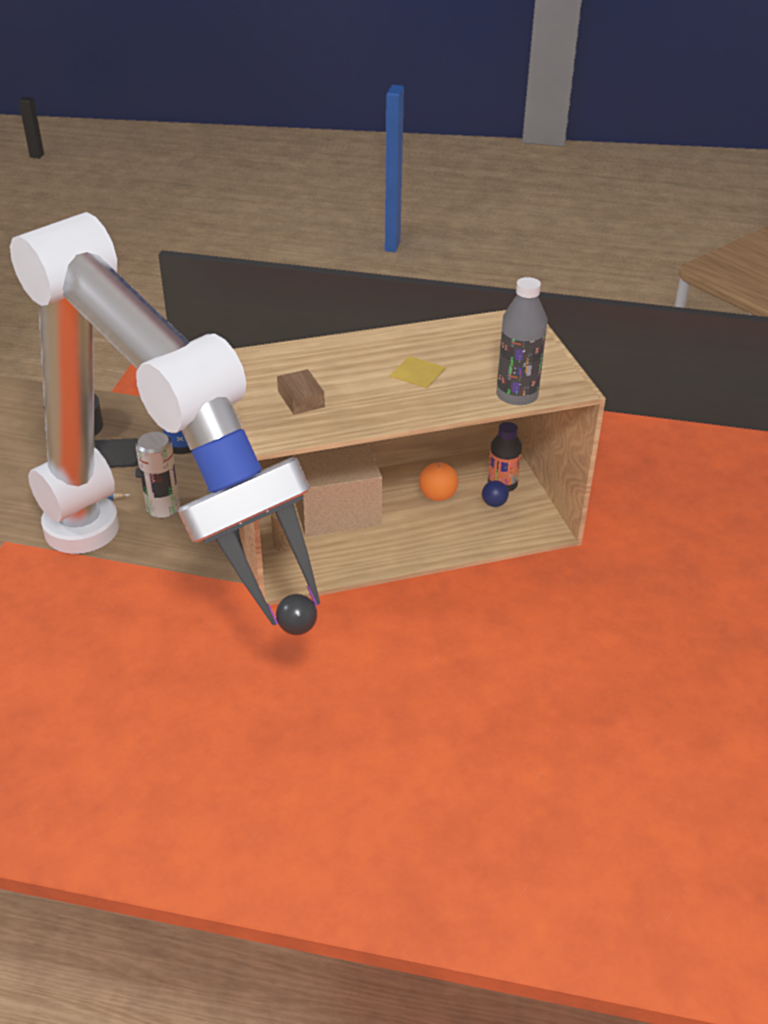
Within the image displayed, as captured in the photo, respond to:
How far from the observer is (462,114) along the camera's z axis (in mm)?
4712

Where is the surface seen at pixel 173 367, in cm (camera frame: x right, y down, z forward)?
(-23.3, -16.0, 124.2)

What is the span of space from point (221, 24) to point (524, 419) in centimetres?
341.5

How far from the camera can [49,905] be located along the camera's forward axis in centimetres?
200.5

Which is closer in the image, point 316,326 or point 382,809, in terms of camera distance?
point 382,809

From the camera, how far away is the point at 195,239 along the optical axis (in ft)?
13.143

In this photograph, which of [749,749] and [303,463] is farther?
[303,463]

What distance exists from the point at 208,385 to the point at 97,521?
1.692 feet

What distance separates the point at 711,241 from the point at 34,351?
2.379 m

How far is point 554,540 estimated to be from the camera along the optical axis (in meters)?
1.708

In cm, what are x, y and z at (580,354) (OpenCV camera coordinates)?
(37.2, -29.8, 212.0)

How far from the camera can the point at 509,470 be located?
176.7 cm

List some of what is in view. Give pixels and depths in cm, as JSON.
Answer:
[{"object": "bottle", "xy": [522, 346], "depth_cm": 146.5}, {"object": "block", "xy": [301, 391], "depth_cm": 150.1}]

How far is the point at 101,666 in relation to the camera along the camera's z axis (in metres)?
1.512

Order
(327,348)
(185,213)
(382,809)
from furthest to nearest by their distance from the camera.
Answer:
(185,213) → (327,348) → (382,809)

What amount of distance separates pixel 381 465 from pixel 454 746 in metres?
0.573

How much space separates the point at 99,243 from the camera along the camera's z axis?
4.358 feet

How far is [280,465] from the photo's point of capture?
4.242 feet
